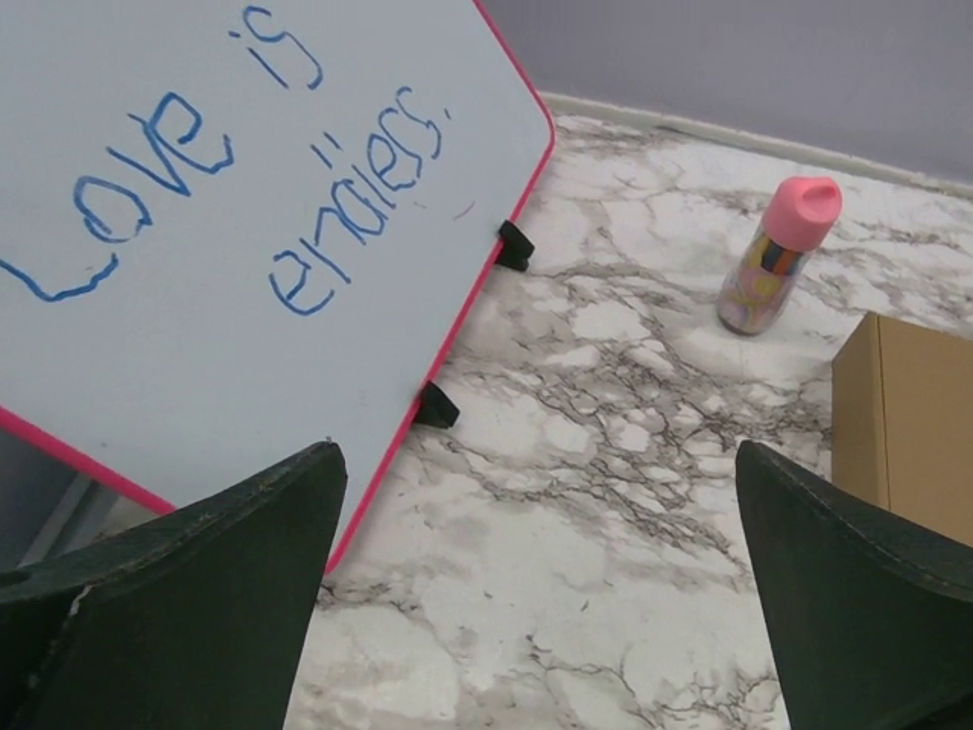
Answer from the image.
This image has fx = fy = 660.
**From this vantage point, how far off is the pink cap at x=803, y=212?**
40.5 centimetres

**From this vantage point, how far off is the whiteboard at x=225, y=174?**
32.3 centimetres

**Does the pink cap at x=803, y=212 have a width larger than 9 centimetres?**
no

